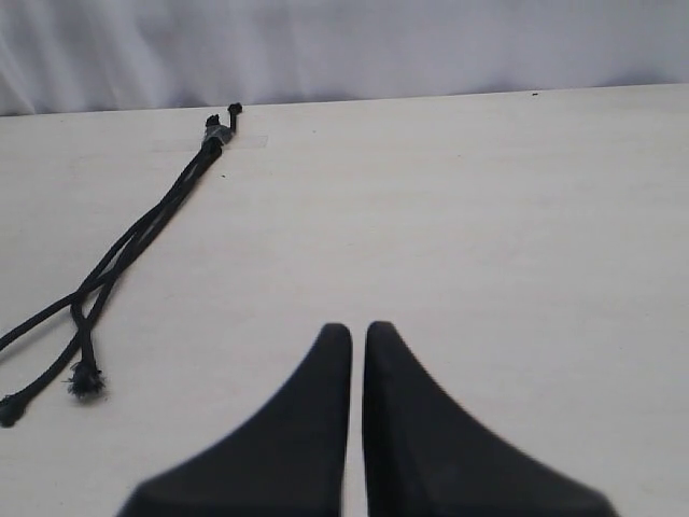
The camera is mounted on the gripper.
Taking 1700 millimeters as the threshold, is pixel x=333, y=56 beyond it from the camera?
No
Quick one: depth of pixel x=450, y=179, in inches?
Depth: 20.6 inches.
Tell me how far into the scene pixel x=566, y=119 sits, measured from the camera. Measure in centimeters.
The depth is 60.9 centimeters.
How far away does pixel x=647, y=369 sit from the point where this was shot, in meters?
I'd estimate 0.324 meters.
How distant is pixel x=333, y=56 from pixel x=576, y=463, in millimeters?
I'd say 534 millimeters.
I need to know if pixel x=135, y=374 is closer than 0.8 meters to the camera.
Yes
